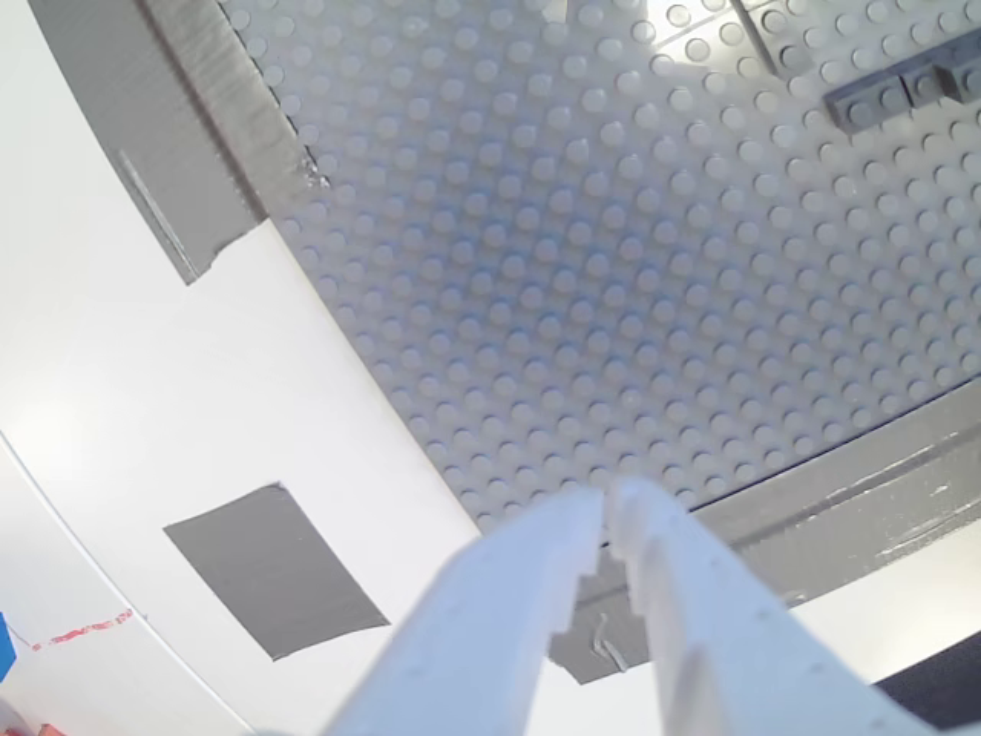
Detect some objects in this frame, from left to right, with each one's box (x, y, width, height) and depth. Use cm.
- gray duct tape: [31, 0, 289, 284]; 17.5 cm
- gray duct tape: [166, 485, 222, 174]; 22.8 cm
- gray lego baseplate: [224, 0, 757, 529]; 18.1 cm
- gray duct tape: [552, 382, 429, 300]; 20.8 cm

